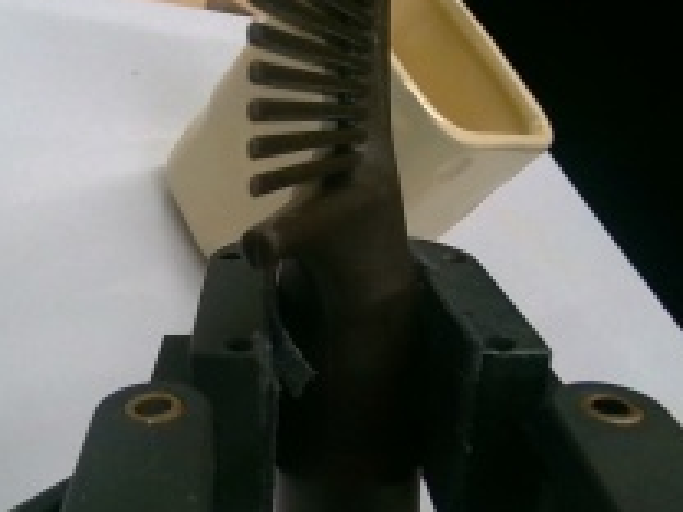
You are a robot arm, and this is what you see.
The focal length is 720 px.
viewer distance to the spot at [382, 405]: 9 centimetres
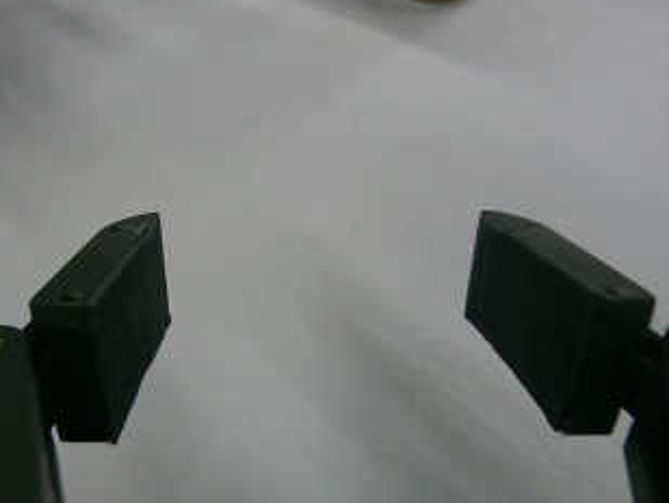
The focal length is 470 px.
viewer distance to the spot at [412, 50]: 23 centimetres
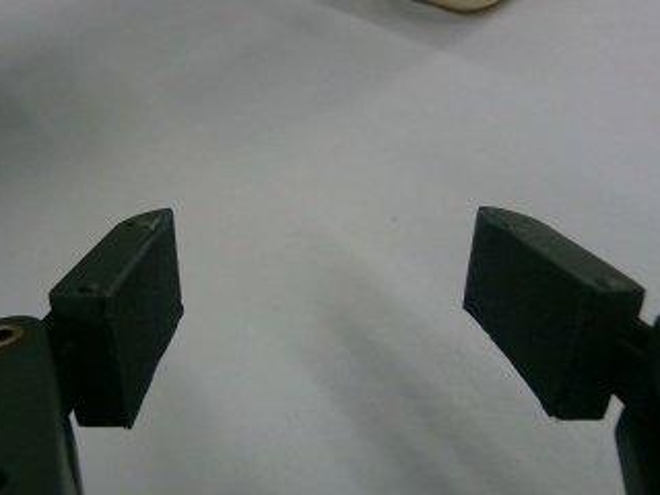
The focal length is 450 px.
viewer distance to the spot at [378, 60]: 24 centimetres
